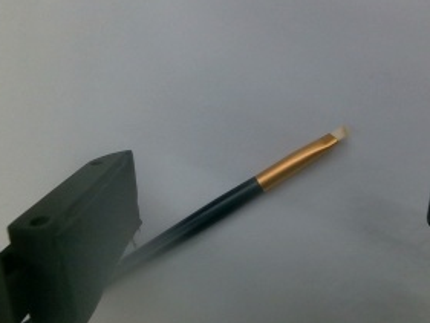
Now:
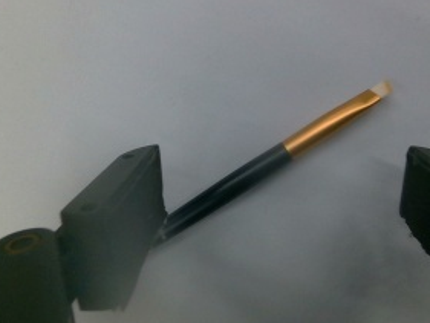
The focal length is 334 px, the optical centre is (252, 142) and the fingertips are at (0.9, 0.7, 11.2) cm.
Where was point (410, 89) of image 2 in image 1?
[366, 134]
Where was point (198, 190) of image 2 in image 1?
[174, 221]
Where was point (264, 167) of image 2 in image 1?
[238, 198]
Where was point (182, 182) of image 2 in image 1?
[159, 216]
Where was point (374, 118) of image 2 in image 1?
[334, 158]
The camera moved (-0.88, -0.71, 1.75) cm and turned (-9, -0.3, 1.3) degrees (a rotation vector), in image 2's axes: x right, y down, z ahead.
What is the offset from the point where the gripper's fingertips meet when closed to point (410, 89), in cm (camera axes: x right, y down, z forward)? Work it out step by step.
Match in image 1: (366, 134)
Lens distortion: small
Without the rotation = (366, 134) rotated by (9, 0.3, -1.3) degrees = (369, 78)
Disparity in x = 369 - 410 = -41 px
Pixels from centre = 369 - 252 = 117 px
Depth = (focal length * move right - pixels from centre * move ahead) / disparity = (334 * (-0.88) - 117 * 1.75) / (-41) = (-293.92 - 204.75) / (-41) = -498.67 / (-41) = 12.2 cm
Right of the camera = (x - centre x) * depth / focal length = (410 - 252) * 12.2 / 334 = 5.8 cm
Down from the camera = (y - centre y) * depth / focal length = (89 - 142) * 12.2 / 334 = -1.9 cm
From the fingertips = (right, down, depth) - fingertips = (5.8, -1.9, 12.2) - (0.9, 0.7, 11.2) = (4.9, -2.6, 1.0) cm
If I closed now, would that point be between the fingertips? no
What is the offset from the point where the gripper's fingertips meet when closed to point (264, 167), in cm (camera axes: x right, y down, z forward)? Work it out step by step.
Match in image 1: (238, 198)
Lens distortion: small
Without the rotation = (238, 198) rotated by (9, 0.3, -1.3) degrees = (241, 145)
Disparity in x = 241 - 264 = -23 px
Pixels from centre = 241 - 252 = -11 px
Depth = (focal length * move right - pixels from centre * move ahead) / disparity = (334 * (-0.88) - (-11) * 1.75) / (-23) = (-293.92 - (-19.25)) / (-23) = -274.67 / (-23) = 11.9 cm
Right of the camera = (x - centre x) * depth / focal length = (264 - 252) * 11.9 / 334 = 0.4 cm
Down from the camera = (y - centre y) * depth / focal length = (167 - 142) * 11.9 / 334 = 0.9 cm
From the fingertips = (right, down, depth) - fingertips = (0.4, 0.9, 11.9) - (0.9, 0.7, 11.2) = (-0.5, 0.2, 0.7) cm
If I closed now, would that point be between the fingertips? maybe
